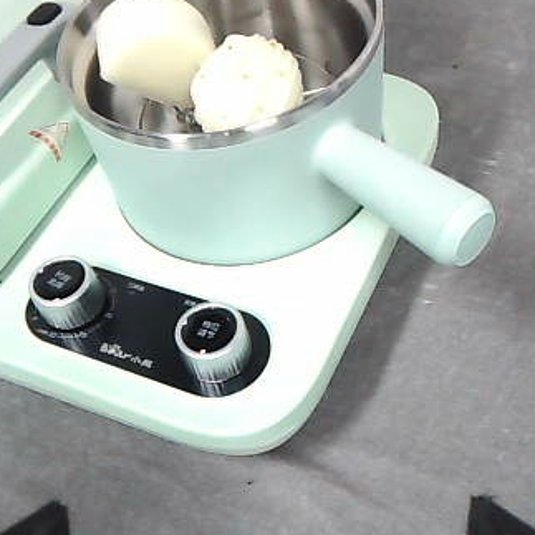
**Question:** Measured horizontally, which is nearer the left border of the photo: the ribbed dome bun seen at (245, 80) or the smooth loaf-shaped bun seen at (153, 38)?
**Answer:** the smooth loaf-shaped bun

**Question:** If a zoomed-in crop is centered on the smooth loaf-shaped bun seen at (153, 38) and I want it on the ribbed dome bun seen at (245, 80) instead, which way do I slide the crop, left or right?
**Answer:** right

